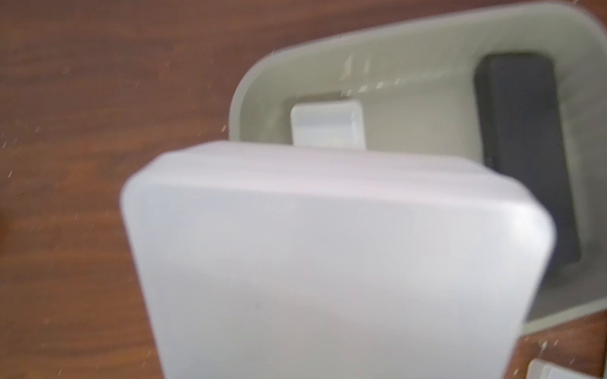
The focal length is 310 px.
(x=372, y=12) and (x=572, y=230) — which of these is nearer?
(x=572, y=230)

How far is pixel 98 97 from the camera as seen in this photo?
333 millimetres

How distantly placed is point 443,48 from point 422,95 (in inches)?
1.81

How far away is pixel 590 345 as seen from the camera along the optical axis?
11.83 inches

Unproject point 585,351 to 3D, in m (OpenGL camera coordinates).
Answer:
(0.295, -0.158, -0.300)

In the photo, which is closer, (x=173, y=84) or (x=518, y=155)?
(x=518, y=155)

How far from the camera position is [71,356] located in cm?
29.1

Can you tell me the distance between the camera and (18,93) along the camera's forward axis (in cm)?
33.2

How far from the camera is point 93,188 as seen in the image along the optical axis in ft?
1.041

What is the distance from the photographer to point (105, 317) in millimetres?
297

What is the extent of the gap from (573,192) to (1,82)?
589mm

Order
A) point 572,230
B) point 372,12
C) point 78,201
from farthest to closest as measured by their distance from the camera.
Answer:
1. point 372,12
2. point 78,201
3. point 572,230

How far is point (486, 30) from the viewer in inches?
10.90

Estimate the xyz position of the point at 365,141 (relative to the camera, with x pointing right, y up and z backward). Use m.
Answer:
(0.064, 0.044, -0.316)

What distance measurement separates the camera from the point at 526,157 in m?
0.282

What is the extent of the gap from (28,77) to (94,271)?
0.197 metres

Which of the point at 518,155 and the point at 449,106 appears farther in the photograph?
the point at 449,106

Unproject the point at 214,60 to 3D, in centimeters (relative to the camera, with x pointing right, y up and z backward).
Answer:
(-9.3, 12.6, -34.3)

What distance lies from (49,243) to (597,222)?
0.531 metres

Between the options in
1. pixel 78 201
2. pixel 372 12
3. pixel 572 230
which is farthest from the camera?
pixel 372 12

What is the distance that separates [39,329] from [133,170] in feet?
0.532

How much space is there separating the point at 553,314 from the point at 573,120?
0.183m

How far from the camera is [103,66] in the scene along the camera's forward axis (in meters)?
0.339
